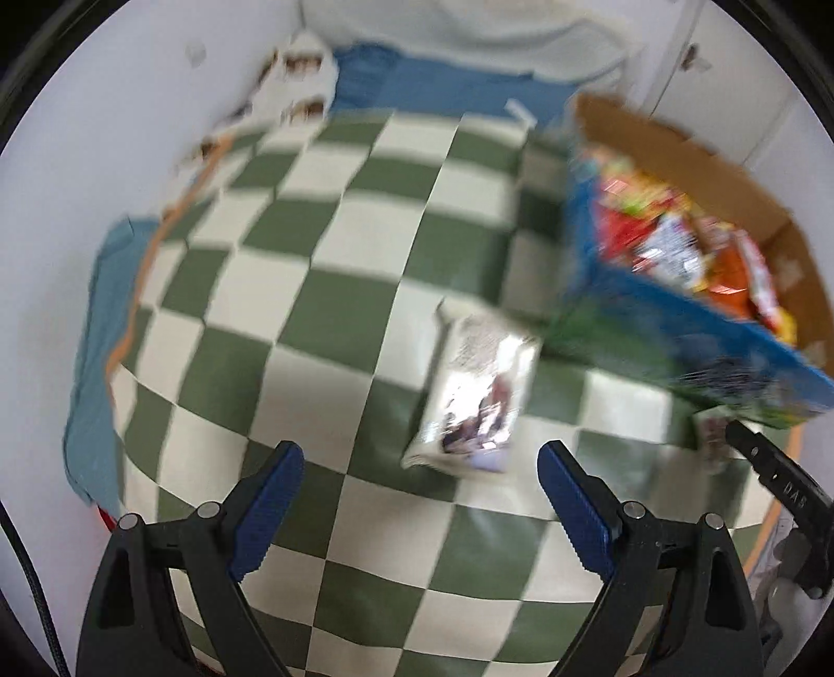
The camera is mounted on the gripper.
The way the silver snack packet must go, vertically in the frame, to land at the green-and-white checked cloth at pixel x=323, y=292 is up.
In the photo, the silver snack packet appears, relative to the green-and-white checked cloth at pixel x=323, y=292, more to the right.
